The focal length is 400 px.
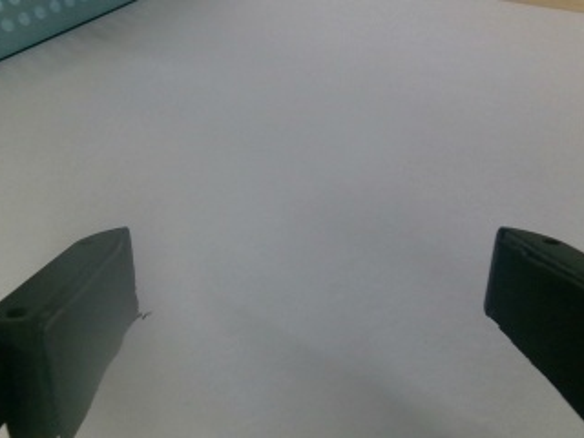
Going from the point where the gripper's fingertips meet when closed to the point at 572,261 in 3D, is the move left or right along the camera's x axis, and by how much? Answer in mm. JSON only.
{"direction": "right", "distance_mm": 50}

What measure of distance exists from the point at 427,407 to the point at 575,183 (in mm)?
139

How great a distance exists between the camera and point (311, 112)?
0.247 meters

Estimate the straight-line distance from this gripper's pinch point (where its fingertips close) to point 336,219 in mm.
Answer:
77

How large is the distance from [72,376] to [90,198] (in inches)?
6.32

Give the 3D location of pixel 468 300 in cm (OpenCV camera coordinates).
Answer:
(6.8, 3.2, 15.7)

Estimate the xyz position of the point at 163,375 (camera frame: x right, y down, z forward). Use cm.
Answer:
(-4.7, 5.7, 14.2)

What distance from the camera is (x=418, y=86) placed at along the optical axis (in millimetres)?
262

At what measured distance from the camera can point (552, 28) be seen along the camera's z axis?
1.010 feet

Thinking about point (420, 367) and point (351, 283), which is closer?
point (420, 367)

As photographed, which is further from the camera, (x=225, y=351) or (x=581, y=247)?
(x=581, y=247)

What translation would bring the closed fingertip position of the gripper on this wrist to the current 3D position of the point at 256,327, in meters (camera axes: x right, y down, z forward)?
(-0.017, 0.036, 0.040)

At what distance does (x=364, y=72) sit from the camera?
0.909 feet

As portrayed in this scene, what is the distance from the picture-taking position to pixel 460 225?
0.182 metres

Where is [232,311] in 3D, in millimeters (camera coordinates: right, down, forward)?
(-24, 37, 158)

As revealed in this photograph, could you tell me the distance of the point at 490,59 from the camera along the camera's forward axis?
0.281 meters

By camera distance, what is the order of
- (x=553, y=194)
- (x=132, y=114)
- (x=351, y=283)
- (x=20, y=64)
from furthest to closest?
(x=20, y=64), (x=132, y=114), (x=553, y=194), (x=351, y=283)

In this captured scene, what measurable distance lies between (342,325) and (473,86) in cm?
19.1

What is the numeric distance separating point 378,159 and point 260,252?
0.086 m

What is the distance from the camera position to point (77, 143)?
237 mm

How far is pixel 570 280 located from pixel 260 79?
9.58 inches

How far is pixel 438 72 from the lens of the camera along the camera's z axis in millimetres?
272

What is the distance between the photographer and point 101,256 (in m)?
0.077

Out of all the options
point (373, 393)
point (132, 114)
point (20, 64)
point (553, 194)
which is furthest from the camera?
point (20, 64)

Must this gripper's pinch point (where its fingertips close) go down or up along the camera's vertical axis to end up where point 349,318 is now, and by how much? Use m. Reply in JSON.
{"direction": "down", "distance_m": 0.032}

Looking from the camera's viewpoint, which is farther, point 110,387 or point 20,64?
point 20,64
